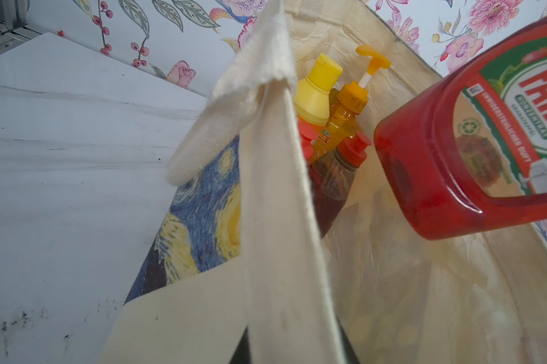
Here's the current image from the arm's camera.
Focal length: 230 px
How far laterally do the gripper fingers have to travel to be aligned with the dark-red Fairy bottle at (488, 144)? 9.8cm to the right
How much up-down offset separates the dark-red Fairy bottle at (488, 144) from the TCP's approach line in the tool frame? 4.7cm up
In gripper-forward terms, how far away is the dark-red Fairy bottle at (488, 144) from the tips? approx. 5.0cm
